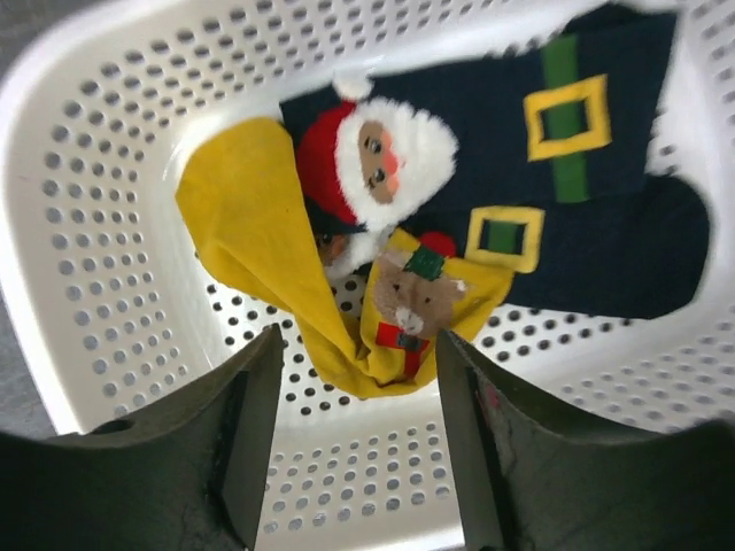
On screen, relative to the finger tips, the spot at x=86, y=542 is lower.
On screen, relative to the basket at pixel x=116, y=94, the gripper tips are lower.
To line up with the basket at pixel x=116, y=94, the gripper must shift left.
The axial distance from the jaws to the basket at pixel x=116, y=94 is 0.111 m.
